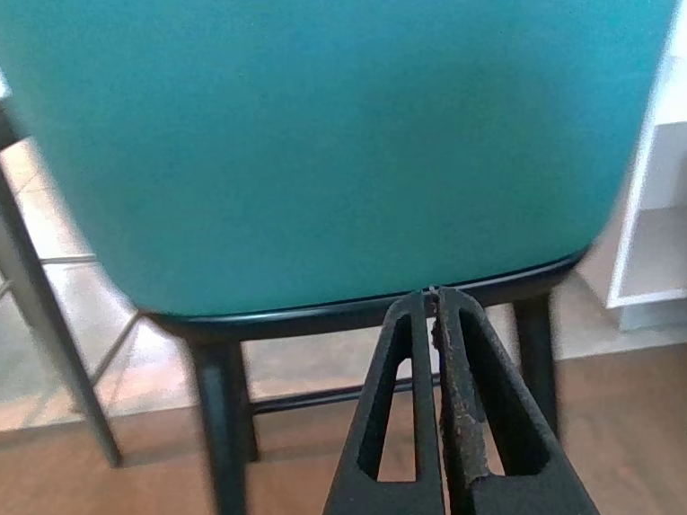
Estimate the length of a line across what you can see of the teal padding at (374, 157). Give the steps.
True size ~ 32.0 cm
Edges: (45, 157), (629, 157)
Size in the image = 629 - 45 = 584 px
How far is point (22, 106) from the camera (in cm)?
26.4
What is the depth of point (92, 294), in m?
1.437
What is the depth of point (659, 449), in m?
0.932
